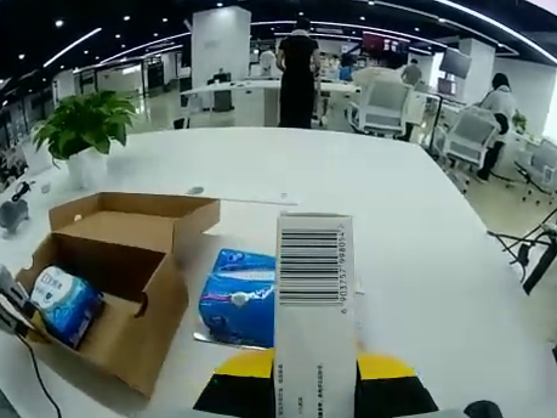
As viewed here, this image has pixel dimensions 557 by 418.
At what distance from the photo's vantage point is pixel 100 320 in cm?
28.0

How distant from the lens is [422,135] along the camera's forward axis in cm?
344.7

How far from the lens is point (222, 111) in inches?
165.73

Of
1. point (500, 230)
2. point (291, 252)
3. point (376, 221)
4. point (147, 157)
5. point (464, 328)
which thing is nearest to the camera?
point (291, 252)

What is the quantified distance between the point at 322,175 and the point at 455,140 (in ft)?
7.369

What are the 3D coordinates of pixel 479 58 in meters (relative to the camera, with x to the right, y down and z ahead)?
(4.149, -3.486, 3.547)

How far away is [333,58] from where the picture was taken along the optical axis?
4657 mm

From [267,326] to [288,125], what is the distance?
272.1 centimetres

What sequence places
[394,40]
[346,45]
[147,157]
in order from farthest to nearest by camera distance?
[346,45]
[394,40]
[147,157]

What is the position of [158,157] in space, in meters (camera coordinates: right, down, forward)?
(-0.421, -0.187, 0.817)

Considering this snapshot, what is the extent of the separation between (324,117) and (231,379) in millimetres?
3184

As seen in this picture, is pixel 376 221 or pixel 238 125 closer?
pixel 376 221

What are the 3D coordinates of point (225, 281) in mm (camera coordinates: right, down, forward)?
(-60, 78, 271)

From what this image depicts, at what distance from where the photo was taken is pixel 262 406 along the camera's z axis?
0.058m

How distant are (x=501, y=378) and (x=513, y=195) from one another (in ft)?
11.490

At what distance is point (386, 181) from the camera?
62.5 cm

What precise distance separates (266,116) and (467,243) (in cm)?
305.2

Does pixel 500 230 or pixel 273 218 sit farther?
pixel 500 230

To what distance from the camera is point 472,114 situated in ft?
5.934

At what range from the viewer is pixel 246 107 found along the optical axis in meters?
3.127

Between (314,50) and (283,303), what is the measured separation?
9.342ft

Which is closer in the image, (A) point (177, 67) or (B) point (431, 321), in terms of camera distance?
(B) point (431, 321)

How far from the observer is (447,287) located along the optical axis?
1.047 ft
